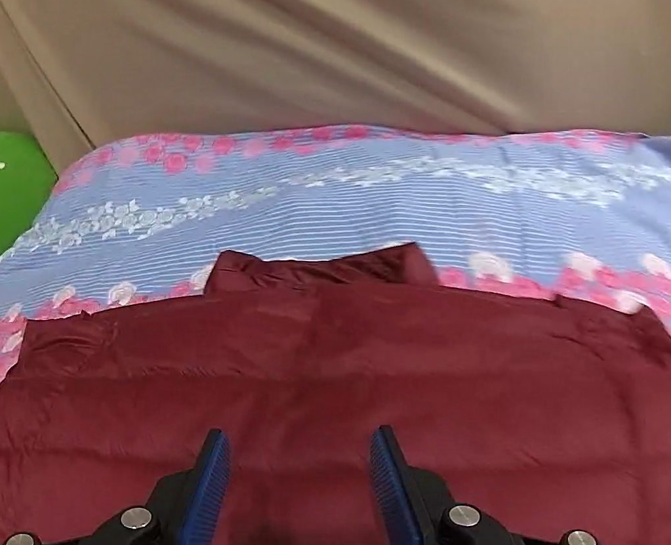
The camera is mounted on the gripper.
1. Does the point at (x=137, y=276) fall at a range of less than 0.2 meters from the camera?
No.
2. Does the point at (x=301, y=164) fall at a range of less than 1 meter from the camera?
Yes.
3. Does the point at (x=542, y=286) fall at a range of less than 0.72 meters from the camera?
Yes.
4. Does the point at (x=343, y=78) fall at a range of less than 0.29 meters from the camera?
No.
